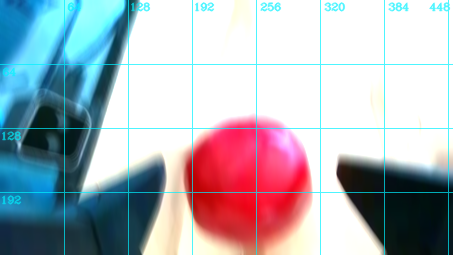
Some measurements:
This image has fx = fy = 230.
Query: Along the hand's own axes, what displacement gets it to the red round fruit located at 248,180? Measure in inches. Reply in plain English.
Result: 0.1 in to the left, 0.0 in down and 0.4 in back, relative to the hand.
